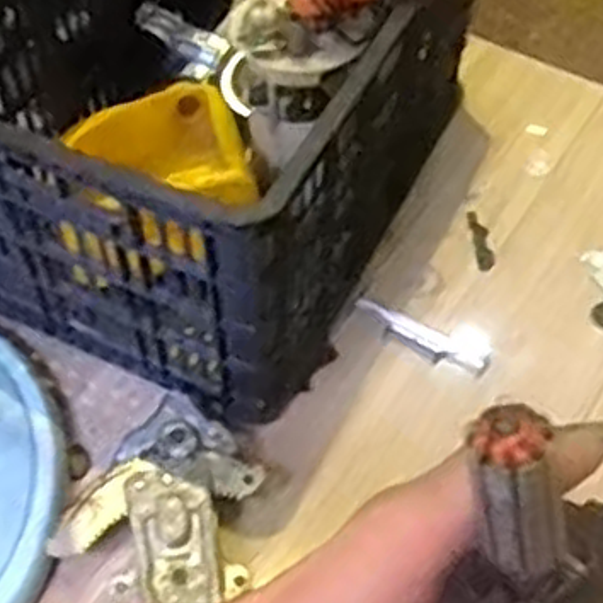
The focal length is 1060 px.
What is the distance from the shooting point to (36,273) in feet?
2.890

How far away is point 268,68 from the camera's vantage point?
84.2 centimetres

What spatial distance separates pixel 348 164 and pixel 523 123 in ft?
1.124

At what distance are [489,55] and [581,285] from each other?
1.063ft

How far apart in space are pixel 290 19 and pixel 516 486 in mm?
649

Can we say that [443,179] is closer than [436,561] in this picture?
No

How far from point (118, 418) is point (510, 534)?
66.3 centimetres

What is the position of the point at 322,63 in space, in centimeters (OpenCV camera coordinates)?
(1.7, -19.1, 84.2)

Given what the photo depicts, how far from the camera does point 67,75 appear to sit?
1.012 metres

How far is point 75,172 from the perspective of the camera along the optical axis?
71.2 cm

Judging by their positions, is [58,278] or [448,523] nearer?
[448,523]

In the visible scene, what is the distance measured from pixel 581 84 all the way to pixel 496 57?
9.8 cm

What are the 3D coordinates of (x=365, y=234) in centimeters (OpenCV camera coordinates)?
(5.8, -6.2, 96.5)

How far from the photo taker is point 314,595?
0.932 ft

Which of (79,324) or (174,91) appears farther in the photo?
(174,91)

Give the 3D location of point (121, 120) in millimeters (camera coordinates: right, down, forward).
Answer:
(-173, -174, 999)

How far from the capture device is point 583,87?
113.1 centimetres

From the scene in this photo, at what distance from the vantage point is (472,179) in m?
1.049

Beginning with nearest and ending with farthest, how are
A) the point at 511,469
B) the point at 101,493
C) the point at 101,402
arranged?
1. the point at 511,469
2. the point at 101,493
3. the point at 101,402

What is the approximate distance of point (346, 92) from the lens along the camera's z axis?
28.79 inches

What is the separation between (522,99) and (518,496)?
0.919 meters

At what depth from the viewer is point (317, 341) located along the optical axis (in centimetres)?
92.5

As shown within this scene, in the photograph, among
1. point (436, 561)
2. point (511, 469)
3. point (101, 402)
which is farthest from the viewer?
point (101, 402)
